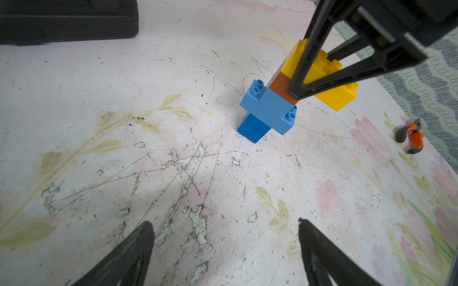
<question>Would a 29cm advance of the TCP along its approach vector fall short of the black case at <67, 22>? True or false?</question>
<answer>False</answer>
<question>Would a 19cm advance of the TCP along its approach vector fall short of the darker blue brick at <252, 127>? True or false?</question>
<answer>False</answer>
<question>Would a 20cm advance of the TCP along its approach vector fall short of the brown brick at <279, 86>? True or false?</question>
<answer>False</answer>
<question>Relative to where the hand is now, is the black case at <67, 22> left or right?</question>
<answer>Left</answer>
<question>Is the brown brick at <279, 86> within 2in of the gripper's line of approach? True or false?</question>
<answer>False</answer>
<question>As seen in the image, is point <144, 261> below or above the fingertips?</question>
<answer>Below</answer>
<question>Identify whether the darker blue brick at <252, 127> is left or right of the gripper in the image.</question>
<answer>Right</answer>
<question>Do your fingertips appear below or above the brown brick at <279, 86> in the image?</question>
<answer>Below</answer>
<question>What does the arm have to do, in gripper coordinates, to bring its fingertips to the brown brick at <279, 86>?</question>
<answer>Right 5.1cm, then up 6.0cm, then forward 9.7cm</answer>
